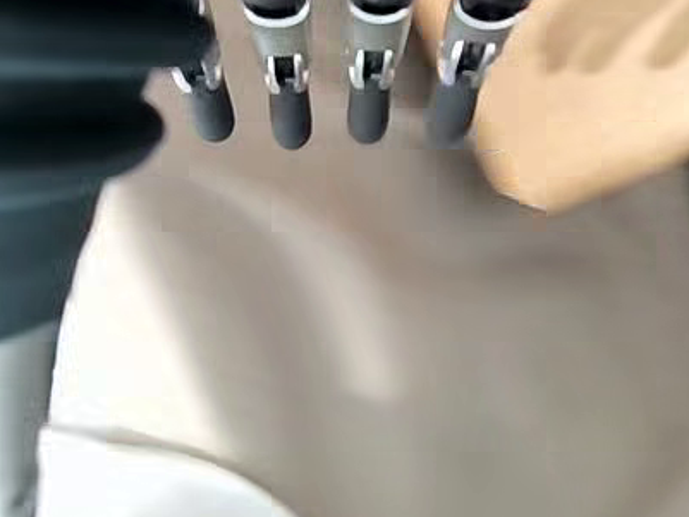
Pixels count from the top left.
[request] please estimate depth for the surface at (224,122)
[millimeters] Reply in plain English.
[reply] The z-distance from the camera to the surface at (224,122) is 164 millimeters.
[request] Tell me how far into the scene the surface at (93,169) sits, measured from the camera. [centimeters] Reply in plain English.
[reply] Along the camera's viewing axis, the surface at (93,169) is 6.2 centimeters out.
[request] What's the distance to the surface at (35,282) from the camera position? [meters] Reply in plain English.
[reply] Relative to the camera, the surface at (35,282) sits at a depth of 0.075 meters.
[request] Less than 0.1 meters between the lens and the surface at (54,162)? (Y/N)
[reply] Y
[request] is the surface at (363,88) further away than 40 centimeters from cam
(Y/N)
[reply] N
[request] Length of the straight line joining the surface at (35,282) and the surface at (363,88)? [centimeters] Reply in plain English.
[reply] The direct distance between the surface at (35,282) and the surface at (363,88) works out to 11.6 centimeters.
